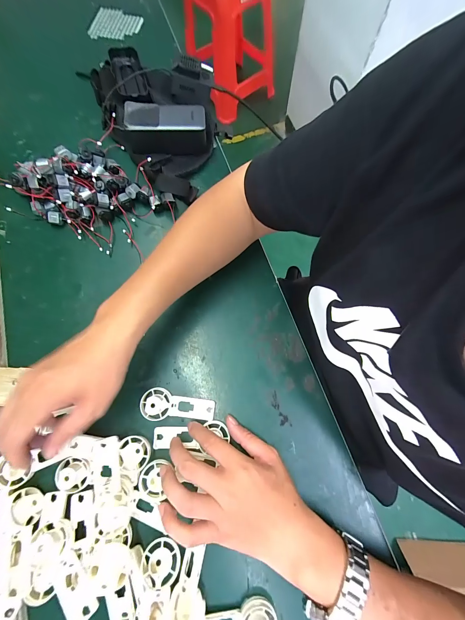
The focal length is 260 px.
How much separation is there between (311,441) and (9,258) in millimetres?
517

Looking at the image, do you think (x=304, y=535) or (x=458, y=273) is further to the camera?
(x=304, y=535)

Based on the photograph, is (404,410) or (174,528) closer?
(404,410)

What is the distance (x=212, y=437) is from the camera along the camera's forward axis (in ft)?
0.924

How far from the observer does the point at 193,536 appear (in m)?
0.242

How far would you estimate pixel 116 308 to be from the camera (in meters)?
0.269

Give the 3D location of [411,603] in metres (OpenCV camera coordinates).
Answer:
(0.160, 0.263, 0.231)

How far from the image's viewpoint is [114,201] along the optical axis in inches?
16.25

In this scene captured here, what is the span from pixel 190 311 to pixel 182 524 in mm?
239

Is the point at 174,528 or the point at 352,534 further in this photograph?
the point at 352,534

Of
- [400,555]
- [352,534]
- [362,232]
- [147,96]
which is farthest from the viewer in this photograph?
[400,555]

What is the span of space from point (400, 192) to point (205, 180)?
34.3cm

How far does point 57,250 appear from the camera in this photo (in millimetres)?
407

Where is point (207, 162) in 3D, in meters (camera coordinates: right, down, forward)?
(-0.044, -0.263, 0.461)

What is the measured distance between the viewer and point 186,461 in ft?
0.859

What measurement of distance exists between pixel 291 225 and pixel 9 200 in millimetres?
457

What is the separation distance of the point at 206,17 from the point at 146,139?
4.028 ft

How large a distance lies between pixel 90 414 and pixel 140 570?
178mm

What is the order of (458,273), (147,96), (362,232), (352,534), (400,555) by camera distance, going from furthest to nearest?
(400,555) → (147,96) → (352,534) → (362,232) → (458,273)

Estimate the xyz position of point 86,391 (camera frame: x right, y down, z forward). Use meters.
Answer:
(-0.135, 0.075, 0.238)

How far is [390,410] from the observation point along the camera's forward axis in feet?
0.780

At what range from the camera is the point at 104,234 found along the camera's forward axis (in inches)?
16.60

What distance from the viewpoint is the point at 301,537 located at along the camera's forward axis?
0.250 meters
